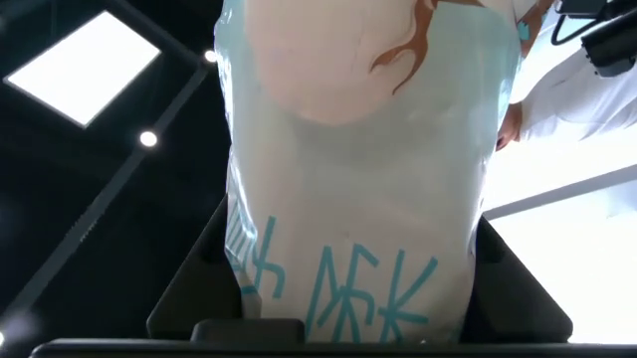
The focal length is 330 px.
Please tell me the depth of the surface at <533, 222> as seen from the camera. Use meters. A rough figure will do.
approximately 1.56 m
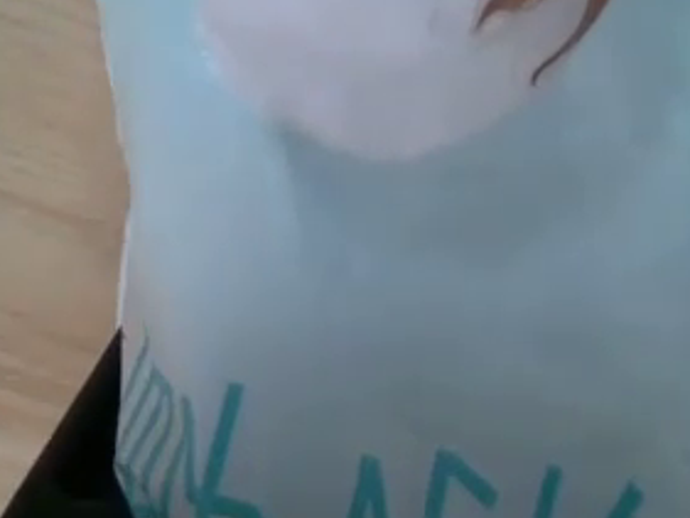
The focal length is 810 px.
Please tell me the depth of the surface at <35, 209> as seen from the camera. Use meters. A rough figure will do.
approximately 0.17 m
